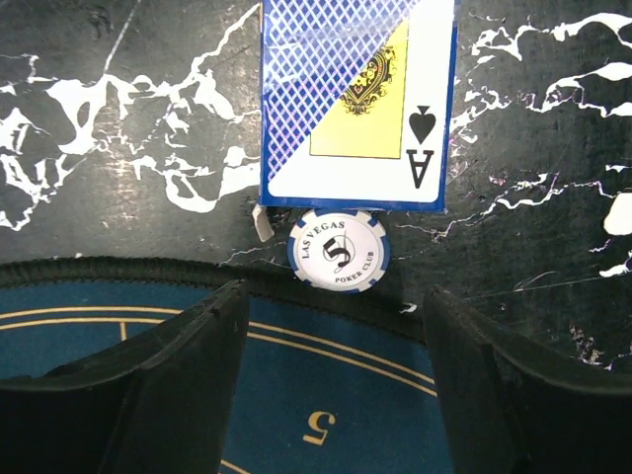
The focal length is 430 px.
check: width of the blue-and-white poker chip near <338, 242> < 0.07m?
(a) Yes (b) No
a
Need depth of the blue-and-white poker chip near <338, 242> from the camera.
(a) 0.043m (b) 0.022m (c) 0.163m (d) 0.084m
c
